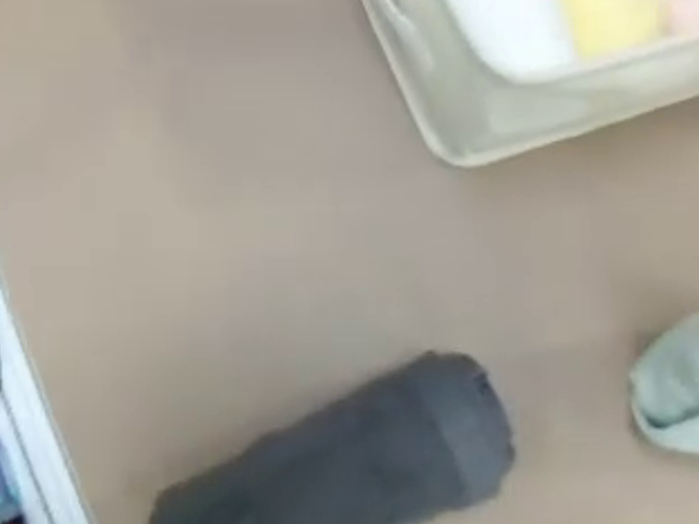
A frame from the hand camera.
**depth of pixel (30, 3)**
501 millimeters.

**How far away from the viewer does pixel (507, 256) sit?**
504 millimeters.

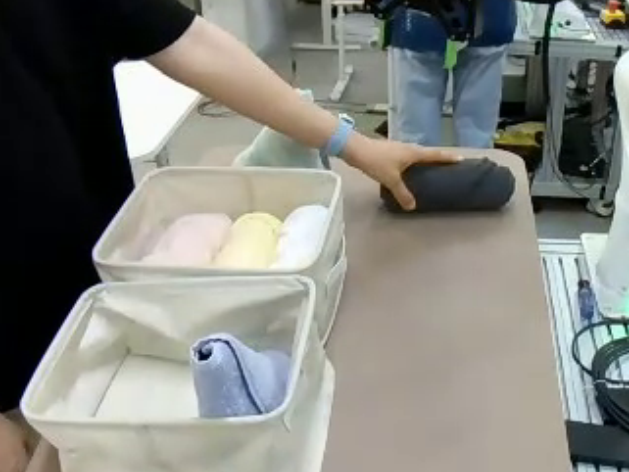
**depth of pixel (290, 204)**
987 millimeters.

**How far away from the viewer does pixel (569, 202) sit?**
2826 millimeters.

